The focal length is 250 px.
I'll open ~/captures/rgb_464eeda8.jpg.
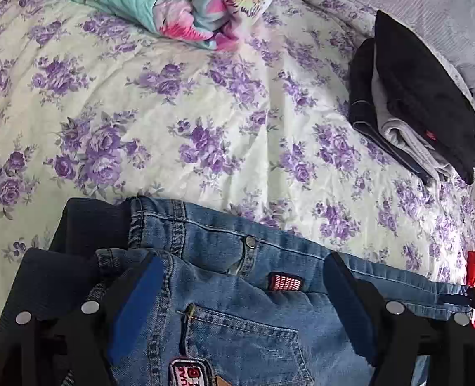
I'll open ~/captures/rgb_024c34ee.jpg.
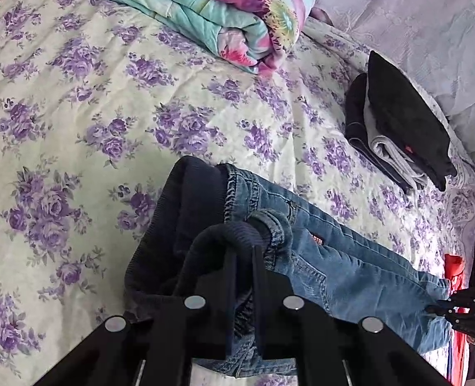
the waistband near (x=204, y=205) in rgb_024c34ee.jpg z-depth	190mm
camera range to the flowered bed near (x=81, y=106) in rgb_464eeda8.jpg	171mm
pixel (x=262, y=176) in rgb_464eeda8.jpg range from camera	230mm
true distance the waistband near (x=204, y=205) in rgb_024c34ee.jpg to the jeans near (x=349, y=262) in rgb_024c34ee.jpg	206mm
